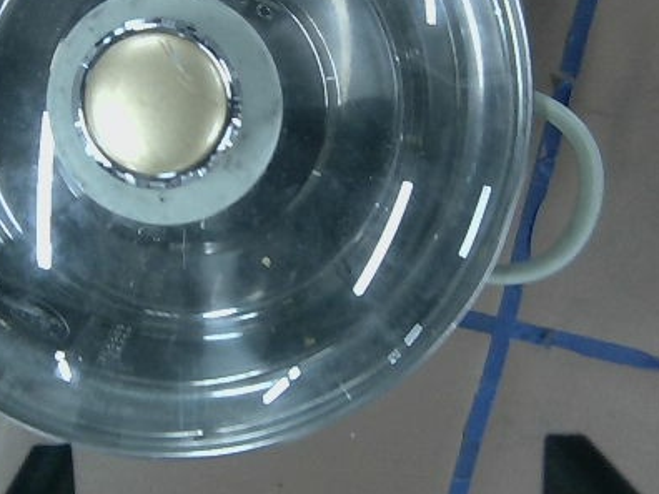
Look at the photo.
<question>From the wrist camera view, how far is the knob at (x=153, y=103) from the fingertips?</question>
<answer>Something like 3.8 inches.</answer>
